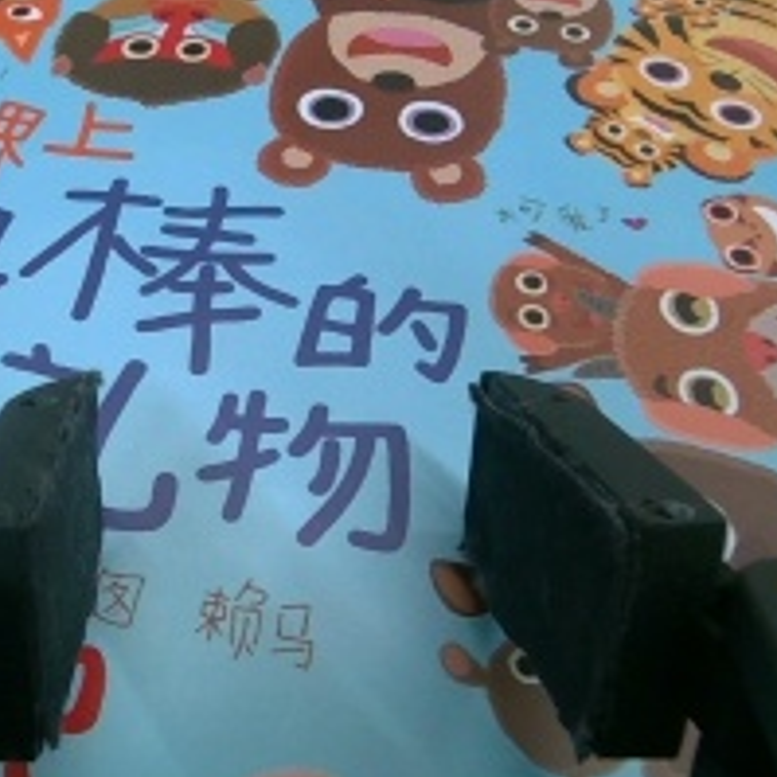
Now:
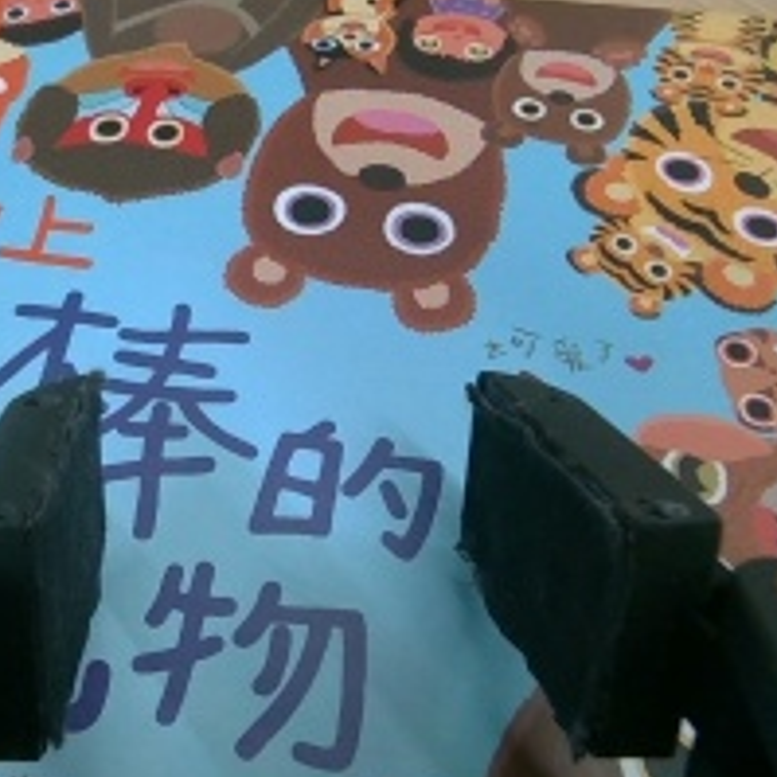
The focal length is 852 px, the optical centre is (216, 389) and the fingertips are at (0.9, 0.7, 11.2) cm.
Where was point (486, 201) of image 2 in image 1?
[489, 98]
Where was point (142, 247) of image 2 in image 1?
[179, 141]
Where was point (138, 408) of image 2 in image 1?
[186, 270]
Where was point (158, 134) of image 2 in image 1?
[186, 51]
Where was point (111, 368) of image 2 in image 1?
[159, 239]
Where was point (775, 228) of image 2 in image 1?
[747, 114]
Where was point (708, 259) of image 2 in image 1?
[690, 140]
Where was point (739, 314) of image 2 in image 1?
[721, 182]
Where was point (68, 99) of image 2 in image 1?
[100, 24]
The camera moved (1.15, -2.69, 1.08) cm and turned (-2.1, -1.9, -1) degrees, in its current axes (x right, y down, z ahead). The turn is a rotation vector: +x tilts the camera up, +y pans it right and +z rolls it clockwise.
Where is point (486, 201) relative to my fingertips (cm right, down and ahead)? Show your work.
Match in image 1: (489, 98)
Lens distortion: small
Without the rotation = (489, 98) rotated by (2.1, 1.9, 1) degrees = (530, 64)
Parallax in y = 64 - 201 = -137 px
Pixels from centre = 64 - 389 = -325 px
Depth = (focal length · move down - pixels from centre · move ahead) / parallax = (852 · (-2.69) - (-325) · 1.08) / (-137) = (-2291.88 - (-351)) / (-137) = -1940.88 / (-137) = 14.2 cm
Right of the camera = (x - centre x) · depth / focal length = (486 - 216) · 14.2 / 852 = 4.5 cm
Down from the camera = (y - centre y) · depth / focal length = (201 - 389) · 14.2 / 852 = -3.1 cm
Offset = (right, down, depth) - fingertips = (4.5, -3.1, 14.2) - (0.9, 0.7, 11.2) = (3.6, -3.8, 3.0) cm
Would closing now pinch that exact spot? no
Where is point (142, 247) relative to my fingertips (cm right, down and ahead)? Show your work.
Match in image 1: (179, 141)
Lens distortion: small
Without the rotation = (179, 141) rotated by (2.1, 1.9, 1) degrees = (212, 107)
Parallax in y = 107 - 247 = -140 px
Pixels from centre = 107 - 389 = -282 px
Depth = (focal length · move down - pixels from centre · move ahead) / parallax = (852 · (-2.69) - (-282) · 1.08) / (-140) = (-2291.88 - (-304.56)) / (-140) = -1987.32 / (-140) = 14.2 cm
Right of the camera = (x - centre x) · depth / focal length = (142 - 216) · 14.2 / 852 = -1.2 cm
Down from the camera = (y - centre y) · depth / focal length = (247 - 389) · 14.2 / 852 = -2.4 cm
Offset = (right, down, depth) - fingertips = (-1.2, -2.4, 14.2) - (0.9, 0.7, 11.2) = (-2.1, -3.1, 3.0) cm
Would closing now pinch that exact spot? no
